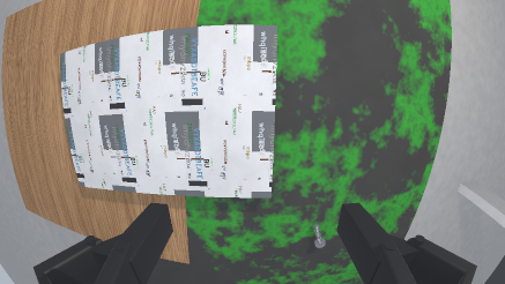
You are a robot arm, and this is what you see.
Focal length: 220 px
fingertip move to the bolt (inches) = 3 to the right / 5 down / 5 forward
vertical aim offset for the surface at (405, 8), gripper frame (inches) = 7 up
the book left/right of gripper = left
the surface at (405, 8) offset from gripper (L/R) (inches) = 7 to the right
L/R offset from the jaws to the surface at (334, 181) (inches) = 4 to the right
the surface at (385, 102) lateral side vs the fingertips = right
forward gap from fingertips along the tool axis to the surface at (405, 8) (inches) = 5
